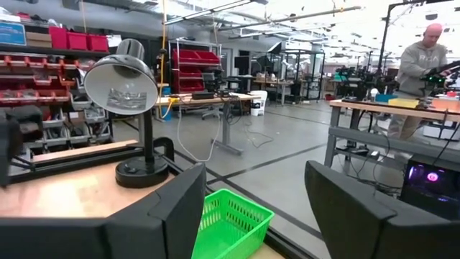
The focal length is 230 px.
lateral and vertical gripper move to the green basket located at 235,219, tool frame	left 4 mm and down 228 mm
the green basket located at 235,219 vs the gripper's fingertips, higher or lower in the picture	lower
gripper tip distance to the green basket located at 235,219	321 mm
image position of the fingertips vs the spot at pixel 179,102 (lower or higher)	lower
